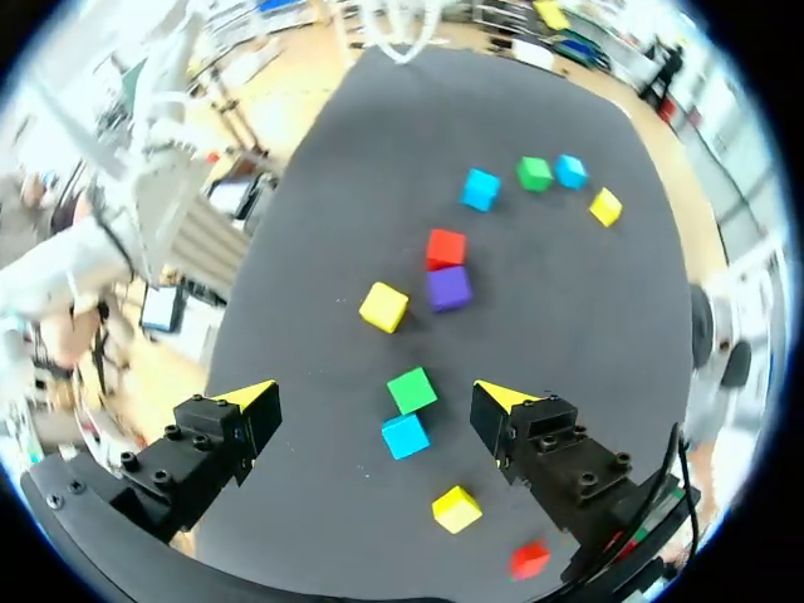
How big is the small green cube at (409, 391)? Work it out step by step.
Physical size ≈ 3.1 cm
Endpoints: (394, 400), (429, 382)
Apparent size = sqrt((429 - 394)^2 + (400 - 382)^2) = 39 px
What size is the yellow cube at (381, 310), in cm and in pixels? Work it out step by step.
Physical size ≈ 3.3 cm
Endpoints: (374, 324), (394, 289)
Apparent size = sqrt((394 - 374)^2 + (324 - 289)^2) = 40 px
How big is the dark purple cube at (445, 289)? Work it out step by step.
Physical size ≈ 3.6 cm
Endpoints: (428, 293), (469, 284)
Apparent size = sqrt((469 - 428)^2 + (293 - 284)^2) = 42 px
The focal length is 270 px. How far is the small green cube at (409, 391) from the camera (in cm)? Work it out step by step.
Depth = focal length * physical size / apparent size = 270 * 3.1 / 39 = 21.5 cm
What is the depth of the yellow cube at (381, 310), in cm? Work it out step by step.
Depth = focal length * physical size / apparent size = 270 * 3.3 / 40 = 22.3 cm
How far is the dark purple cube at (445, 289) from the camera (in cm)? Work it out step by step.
Depth = focal length * physical size / apparent size = 270 * 3.6 / 42 = 23.1 cm
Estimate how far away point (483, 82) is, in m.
0.355
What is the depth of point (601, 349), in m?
0.217
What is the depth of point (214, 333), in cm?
71.9
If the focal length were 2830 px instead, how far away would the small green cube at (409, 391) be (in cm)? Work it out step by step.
Depth = focal length * physical size / apparent size = 2830 * 3.1 / 39 = 224.9 cm
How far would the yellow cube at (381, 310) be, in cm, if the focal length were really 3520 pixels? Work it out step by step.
Depth = focal length * physical size / apparent size = 3520 * 3.3 / 40 = 290.4 cm
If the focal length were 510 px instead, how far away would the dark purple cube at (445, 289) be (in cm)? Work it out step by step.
Depth = focal length * physical size / apparent size = 510 * 3.6 / 42 = 43.7 cm
